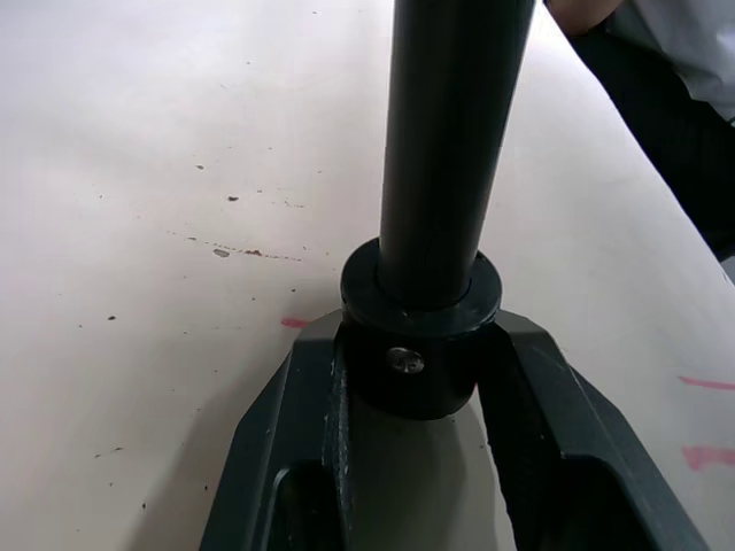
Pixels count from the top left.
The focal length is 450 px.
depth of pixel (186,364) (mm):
101
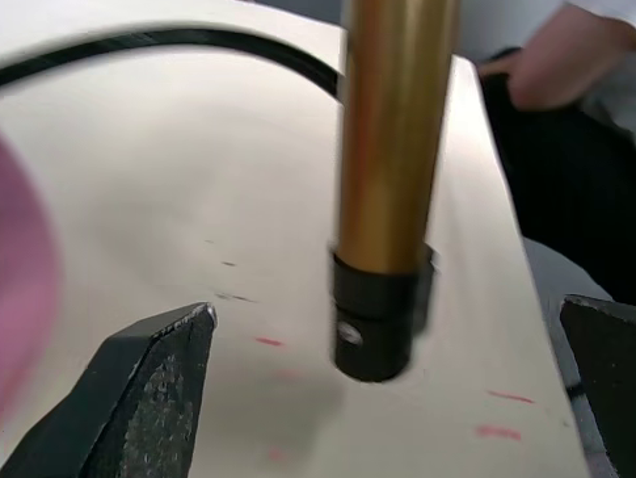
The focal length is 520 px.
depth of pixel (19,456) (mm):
58
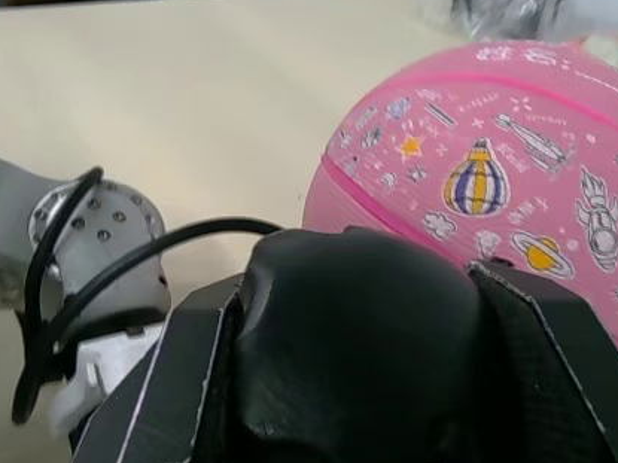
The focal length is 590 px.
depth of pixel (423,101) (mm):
224
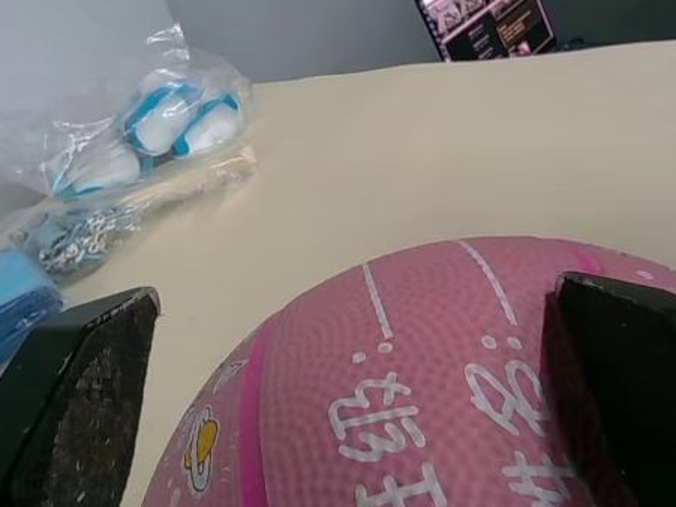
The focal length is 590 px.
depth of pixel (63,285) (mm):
466
